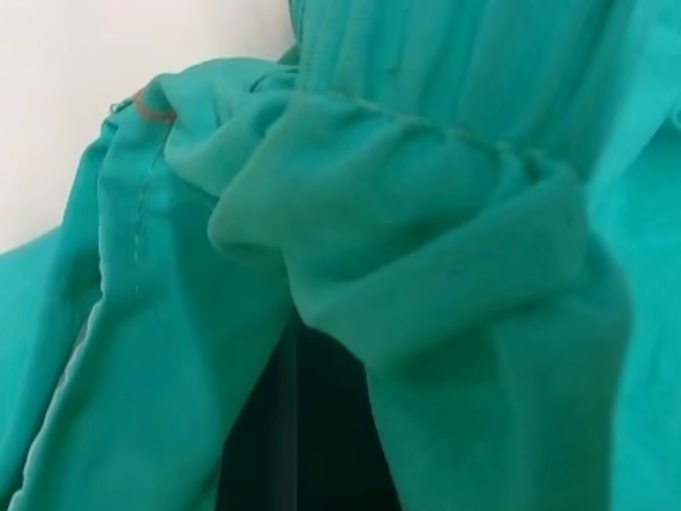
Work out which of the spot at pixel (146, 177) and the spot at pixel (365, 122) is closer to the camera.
the spot at pixel (365, 122)

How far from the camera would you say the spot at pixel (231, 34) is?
0.219 meters

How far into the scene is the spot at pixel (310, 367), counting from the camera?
0.064 meters

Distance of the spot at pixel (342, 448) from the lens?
0.062 meters

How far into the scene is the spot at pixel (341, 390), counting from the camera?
0.063 meters

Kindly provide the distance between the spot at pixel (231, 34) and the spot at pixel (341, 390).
0.183 meters

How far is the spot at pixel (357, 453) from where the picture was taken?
0.062 meters

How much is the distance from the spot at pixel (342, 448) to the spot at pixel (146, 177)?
0.057 meters

